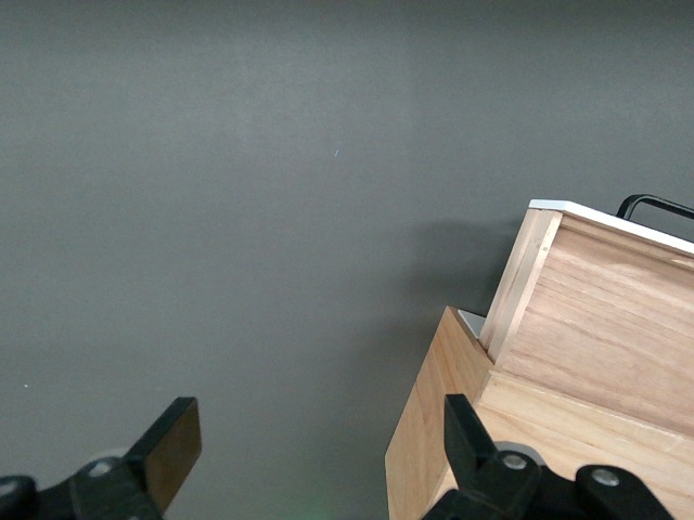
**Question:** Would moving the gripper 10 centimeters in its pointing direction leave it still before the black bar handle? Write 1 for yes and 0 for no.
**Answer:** 1

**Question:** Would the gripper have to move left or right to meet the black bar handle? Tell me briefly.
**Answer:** Right.

